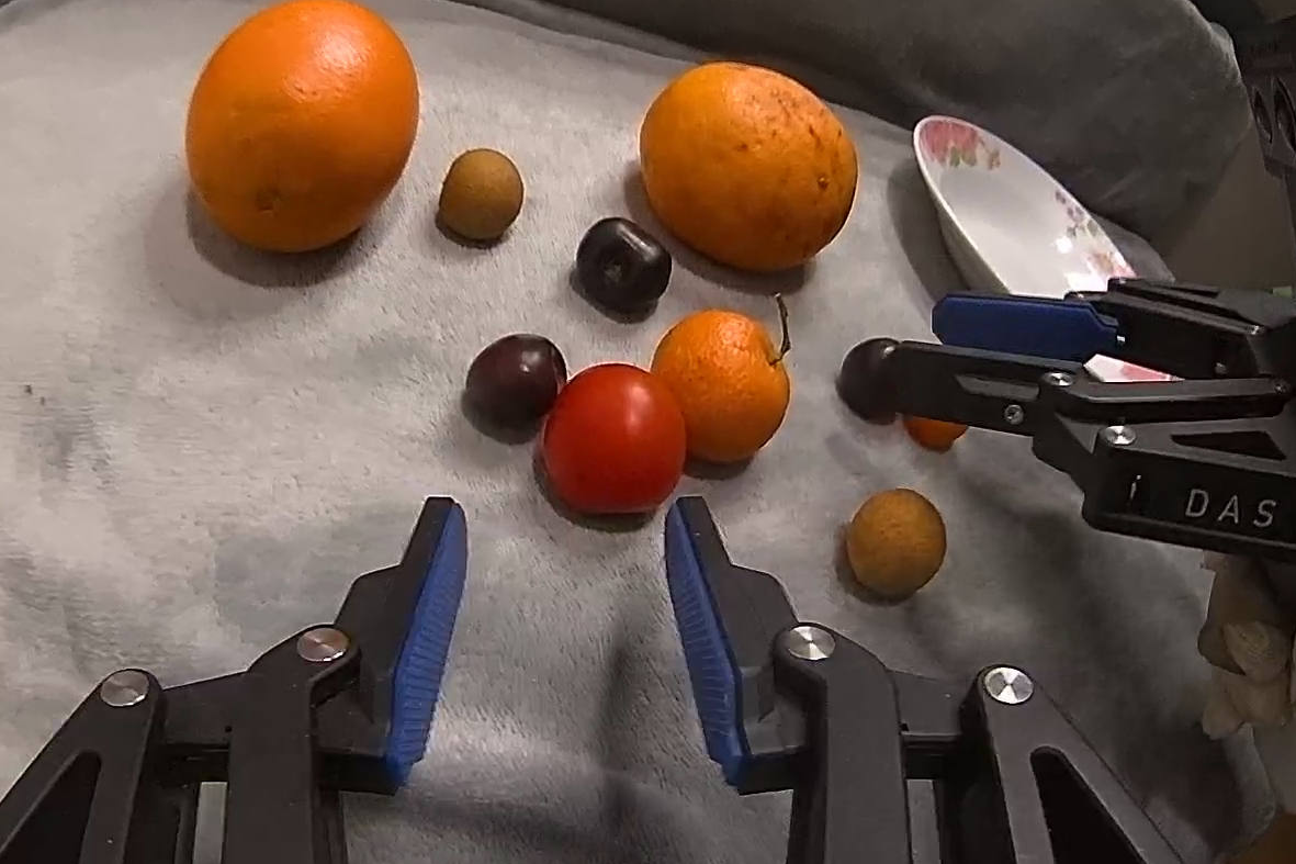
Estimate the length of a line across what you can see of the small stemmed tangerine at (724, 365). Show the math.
True size: about 3.7 cm
Opposite edges: (713, 310), (745, 461)
Size in the image = sqrt((745 - 713)^2 + (461 - 310)^2) = 154 px
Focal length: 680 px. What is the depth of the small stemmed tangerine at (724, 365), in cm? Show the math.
Depth = focal length * true size / size in the image = 680 * 3.7 / 154 = 16.3 cm
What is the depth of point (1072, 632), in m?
0.15
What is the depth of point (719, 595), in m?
0.08
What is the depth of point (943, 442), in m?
0.19
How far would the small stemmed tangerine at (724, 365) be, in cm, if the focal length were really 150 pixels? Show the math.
Depth = focal length * true size / size in the image = 150 * 3.7 / 154 = 3.6 cm
